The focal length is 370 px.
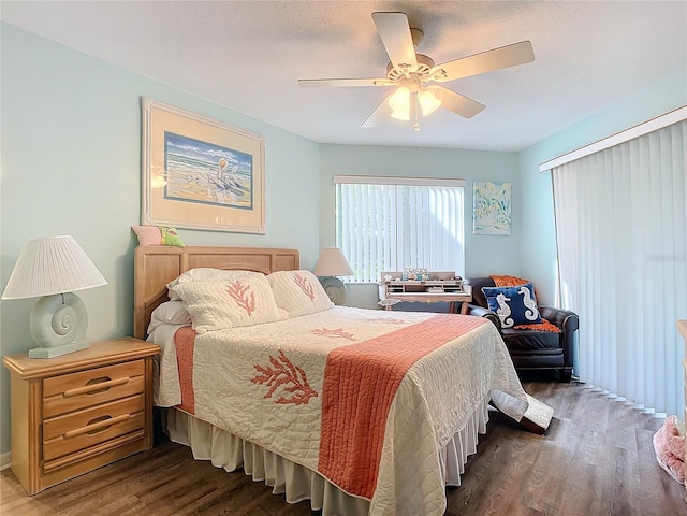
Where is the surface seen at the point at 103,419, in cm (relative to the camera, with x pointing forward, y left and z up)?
(205, 131, -88)

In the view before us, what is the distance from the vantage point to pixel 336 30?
2076mm

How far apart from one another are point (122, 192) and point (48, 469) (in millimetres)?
1649

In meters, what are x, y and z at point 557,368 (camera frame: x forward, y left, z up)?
(3.39, -1.94, -1.00)

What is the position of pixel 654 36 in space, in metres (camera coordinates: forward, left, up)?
(2.18, -1.80, 1.29)

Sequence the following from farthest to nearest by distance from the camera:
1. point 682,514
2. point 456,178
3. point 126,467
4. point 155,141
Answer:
point 456,178, point 155,141, point 126,467, point 682,514

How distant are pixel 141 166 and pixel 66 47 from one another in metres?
0.77

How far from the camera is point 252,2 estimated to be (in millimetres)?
1875

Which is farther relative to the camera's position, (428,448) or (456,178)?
(456,178)

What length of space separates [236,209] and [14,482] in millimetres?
2222

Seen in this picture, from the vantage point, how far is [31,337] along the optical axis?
2162 millimetres

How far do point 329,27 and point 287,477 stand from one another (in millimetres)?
2321

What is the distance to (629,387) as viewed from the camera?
3025 millimetres

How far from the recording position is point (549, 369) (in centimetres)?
339

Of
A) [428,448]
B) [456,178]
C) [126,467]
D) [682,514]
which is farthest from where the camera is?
[456,178]

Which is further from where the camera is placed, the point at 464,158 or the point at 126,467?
the point at 464,158

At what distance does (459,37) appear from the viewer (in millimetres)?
2152

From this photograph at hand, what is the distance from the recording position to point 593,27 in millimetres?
2074

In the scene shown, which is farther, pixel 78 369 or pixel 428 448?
pixel 78 369

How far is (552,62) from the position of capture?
2.46m

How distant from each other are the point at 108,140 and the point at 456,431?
2731 mm

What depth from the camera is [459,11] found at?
1920 mm

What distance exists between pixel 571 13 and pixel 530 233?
2.78 m
